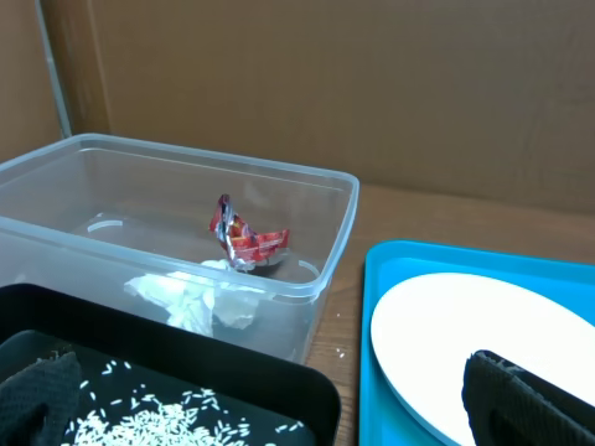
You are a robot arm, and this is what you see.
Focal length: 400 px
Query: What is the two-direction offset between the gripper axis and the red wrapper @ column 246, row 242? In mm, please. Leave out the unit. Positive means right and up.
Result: -23, -89
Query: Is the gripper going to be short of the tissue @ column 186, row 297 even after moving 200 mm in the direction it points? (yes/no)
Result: No
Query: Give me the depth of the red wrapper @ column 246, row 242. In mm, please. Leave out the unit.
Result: 335
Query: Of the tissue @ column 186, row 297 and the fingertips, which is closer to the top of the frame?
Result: The tissue @ column 186, row 297
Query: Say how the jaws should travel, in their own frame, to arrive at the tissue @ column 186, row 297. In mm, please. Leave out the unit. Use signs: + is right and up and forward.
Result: -59, -93, 151
